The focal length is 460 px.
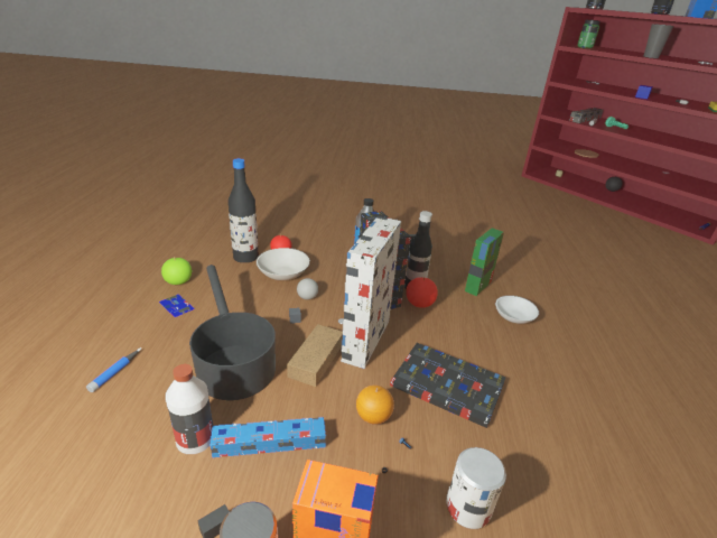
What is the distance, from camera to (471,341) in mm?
1123

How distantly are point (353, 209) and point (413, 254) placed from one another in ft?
1.879

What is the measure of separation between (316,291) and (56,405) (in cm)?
60.7

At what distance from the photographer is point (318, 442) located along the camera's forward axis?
82.8 centimetres

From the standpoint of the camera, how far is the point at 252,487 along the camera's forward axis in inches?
30.15

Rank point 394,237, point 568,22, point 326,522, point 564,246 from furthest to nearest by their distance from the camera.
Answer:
point 568,22 > point 564,246 > point 394,237 > point 326,522

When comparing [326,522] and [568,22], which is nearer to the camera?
[326,522]

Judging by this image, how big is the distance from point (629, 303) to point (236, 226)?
1.142 m

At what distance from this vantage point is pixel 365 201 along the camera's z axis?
131.9 centimetres

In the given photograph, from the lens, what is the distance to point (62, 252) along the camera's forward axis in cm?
134.8

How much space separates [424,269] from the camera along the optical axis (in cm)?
124.6

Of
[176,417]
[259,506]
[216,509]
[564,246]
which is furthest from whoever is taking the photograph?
[564,246]

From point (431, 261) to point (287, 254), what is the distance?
0.450 m

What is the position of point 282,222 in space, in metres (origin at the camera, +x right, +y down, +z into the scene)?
(-0.266, -0.163, 1.607)

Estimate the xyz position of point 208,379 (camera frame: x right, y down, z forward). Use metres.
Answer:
(-0.293, 0.216, 0.895)

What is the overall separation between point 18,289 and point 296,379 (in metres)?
0.797

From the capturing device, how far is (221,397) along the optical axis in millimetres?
914

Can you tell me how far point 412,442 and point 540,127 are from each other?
5.587ft

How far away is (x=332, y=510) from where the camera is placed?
0.575 meters

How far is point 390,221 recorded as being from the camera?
1.012 metres

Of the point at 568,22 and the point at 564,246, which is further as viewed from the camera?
the point at 568,22

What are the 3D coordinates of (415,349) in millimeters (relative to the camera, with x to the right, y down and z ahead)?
(131, 186, 1062)
